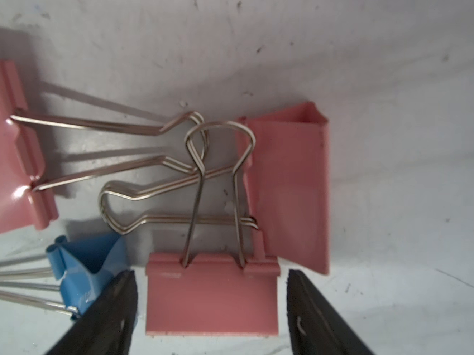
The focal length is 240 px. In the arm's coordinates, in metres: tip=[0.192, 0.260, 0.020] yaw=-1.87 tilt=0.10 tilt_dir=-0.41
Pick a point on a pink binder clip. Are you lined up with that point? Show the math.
Pink binder clip: at (211, 299)
Spot straight below the gripper: (214, 284)
Offset right in the image: about -0.001 m
Offset up in the image: about -0.003 m
Image right, in the arm's axes = (cos(yaw), sin(yaw)) = (cos(-1.87), sin(-1.87)) = (-0.295, -0.956)
Image up, in the arm's axes = (-sin(yaw), cos(yaw)) = (0.956, -0.295)
Move = offset right * image right + offset up * image up = -0.001 * (-0.295, -0.956) + (-0.003) * (0.956, -0.295) = (-0.003, 0.002) m
Goal = tip + move = (0.192, 0.260) + (-0.003, 0.002) = (0.189, 0.262) m
Length of the move = sqrt((-0.003)^2 + 0.002^2) = 0.004 m
Lined up (within 0.02 m)? 0.004 < 0.02, so yes
